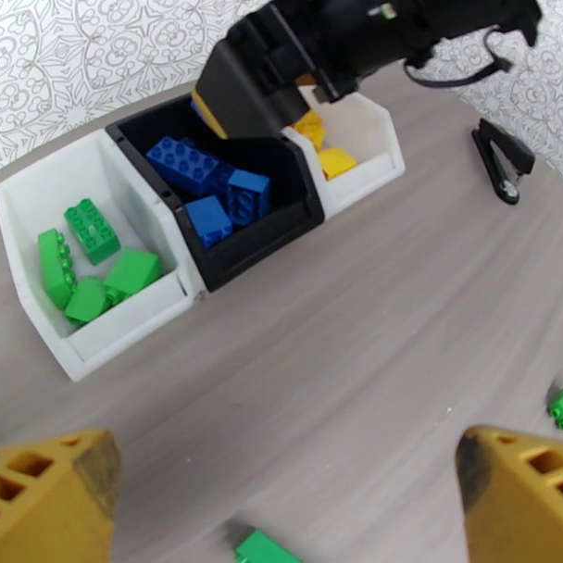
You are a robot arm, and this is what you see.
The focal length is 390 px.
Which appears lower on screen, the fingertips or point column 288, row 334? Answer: The fingertips
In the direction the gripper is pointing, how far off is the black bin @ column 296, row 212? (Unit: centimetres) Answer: Roughly 24.3 cm
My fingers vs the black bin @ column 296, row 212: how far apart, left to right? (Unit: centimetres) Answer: Right: 1.3 cm
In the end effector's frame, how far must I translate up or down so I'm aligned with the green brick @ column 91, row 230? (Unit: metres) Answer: Down: 0.029 m
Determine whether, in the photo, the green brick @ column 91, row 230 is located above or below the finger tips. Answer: Above
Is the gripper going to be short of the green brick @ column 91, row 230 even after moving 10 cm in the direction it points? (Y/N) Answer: Y
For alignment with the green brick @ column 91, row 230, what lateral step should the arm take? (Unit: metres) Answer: Left: 0.168 m
